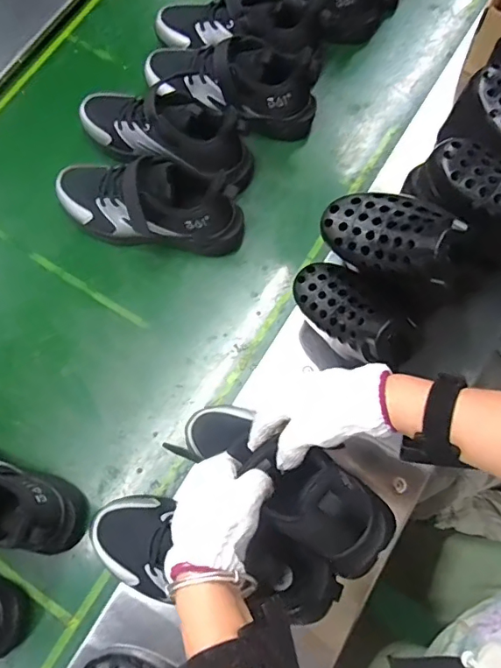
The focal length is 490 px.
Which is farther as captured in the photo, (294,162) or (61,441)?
(294,162)

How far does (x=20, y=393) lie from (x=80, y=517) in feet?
0.57

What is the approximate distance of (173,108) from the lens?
25.04 inches

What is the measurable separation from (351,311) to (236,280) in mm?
219

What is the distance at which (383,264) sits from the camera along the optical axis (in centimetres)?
47.0

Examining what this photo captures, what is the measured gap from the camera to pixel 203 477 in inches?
17.17

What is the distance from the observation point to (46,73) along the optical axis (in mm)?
770

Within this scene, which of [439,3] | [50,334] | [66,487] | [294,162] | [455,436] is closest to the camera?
[455,436]

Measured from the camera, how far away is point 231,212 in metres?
0.65

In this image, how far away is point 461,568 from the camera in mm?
652

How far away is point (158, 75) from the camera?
2.332 feet

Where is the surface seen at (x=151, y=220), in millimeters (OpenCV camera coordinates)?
(-123, -142, 619)

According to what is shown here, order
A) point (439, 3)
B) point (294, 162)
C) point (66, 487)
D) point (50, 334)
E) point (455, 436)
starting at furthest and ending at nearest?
1. point (439, 3)
2. point (294, 162)
3. point (50, 334)
4. point (66, 487)
5. point (455, 436)

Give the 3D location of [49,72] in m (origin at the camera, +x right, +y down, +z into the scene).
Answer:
(-0.311, -0.405, 0.771)

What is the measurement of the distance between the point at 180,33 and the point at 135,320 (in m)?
0.44

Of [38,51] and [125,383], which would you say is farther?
[38,51]

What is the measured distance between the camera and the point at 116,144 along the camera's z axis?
0.70 meters

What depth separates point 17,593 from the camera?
545 millimetres

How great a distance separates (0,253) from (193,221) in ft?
0.95

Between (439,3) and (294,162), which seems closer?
(294,162)

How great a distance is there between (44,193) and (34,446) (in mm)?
360

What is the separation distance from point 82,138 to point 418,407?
626 mm

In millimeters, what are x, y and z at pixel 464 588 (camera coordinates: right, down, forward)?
(269, 320, 616)
